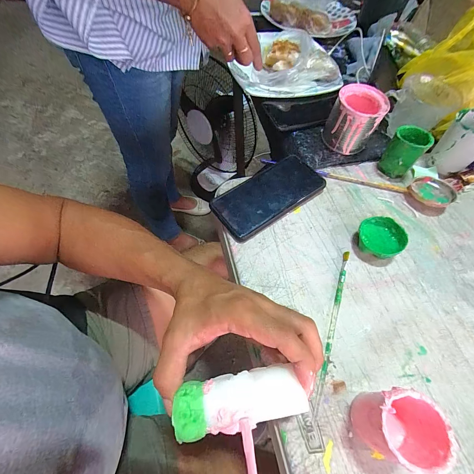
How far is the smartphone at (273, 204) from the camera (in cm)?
36.2
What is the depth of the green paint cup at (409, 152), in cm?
38.1
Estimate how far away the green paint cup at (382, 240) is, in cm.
32.3
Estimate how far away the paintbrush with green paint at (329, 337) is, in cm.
27.9
